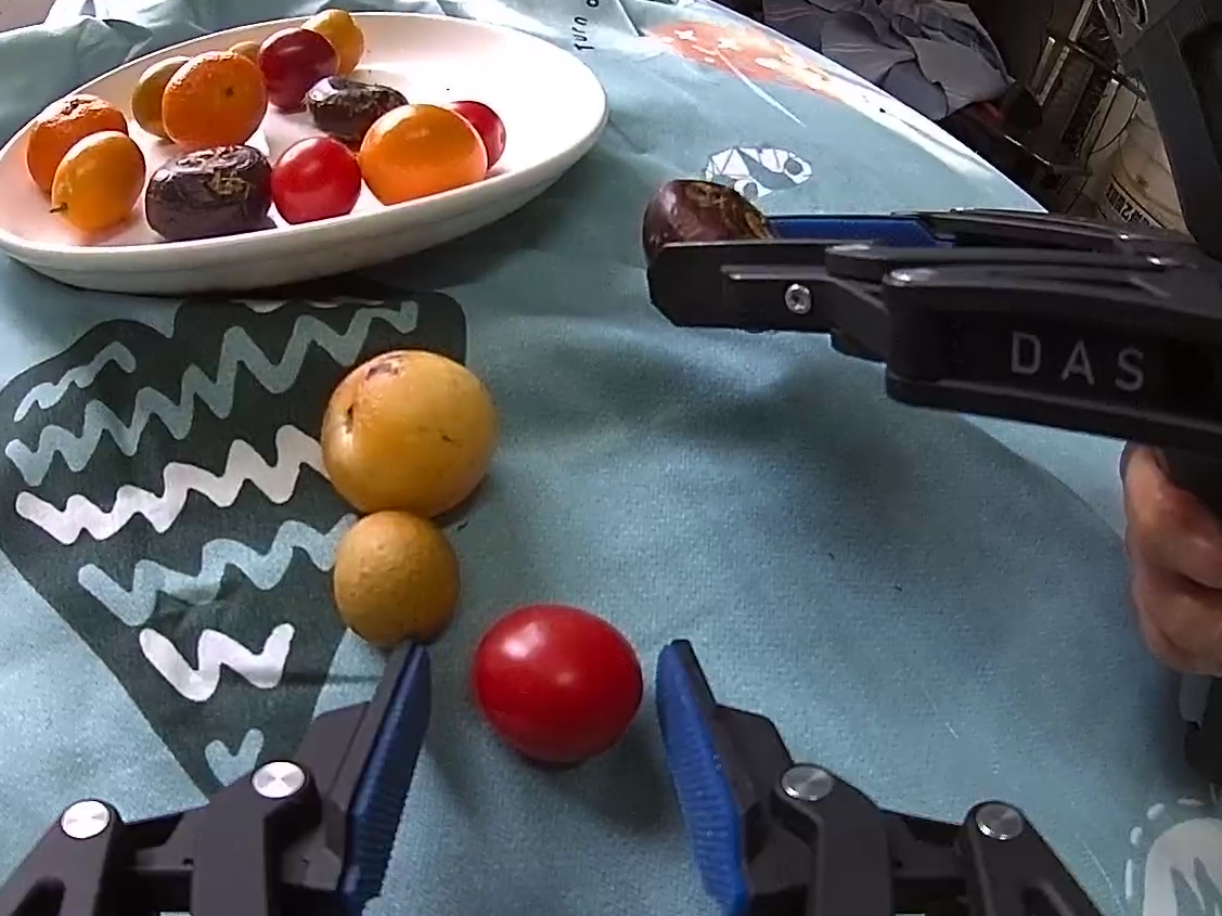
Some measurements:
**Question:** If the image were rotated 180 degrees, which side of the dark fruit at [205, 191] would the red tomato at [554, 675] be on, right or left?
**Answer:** Left.

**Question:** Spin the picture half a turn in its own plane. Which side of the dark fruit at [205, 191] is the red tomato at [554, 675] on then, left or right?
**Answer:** Left.

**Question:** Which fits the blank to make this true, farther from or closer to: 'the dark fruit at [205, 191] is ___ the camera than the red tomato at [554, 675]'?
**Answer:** Farther from.

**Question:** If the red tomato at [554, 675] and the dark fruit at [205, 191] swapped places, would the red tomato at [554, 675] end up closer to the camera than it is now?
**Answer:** No.

